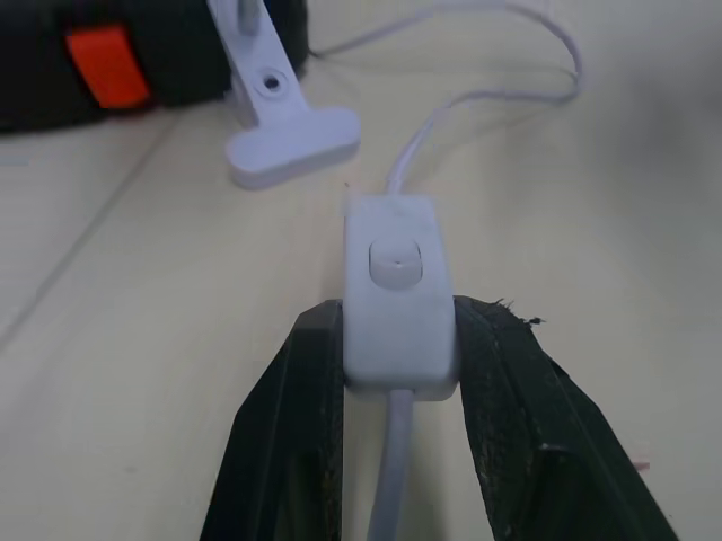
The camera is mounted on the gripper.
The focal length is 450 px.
* **the surface at (x=275, y=125) depth value:** 23.1 cm
* **the surface at (x=431, y=240) depth value:** 9.9 cm
* **the surface at (x=650, y=511) depth value:** 5.4 cm
* **the surface at (x=549, y=427) depth value:** 6.1 cm
* **the surface at (x=258, y=428) depth value:** 6.3 cm
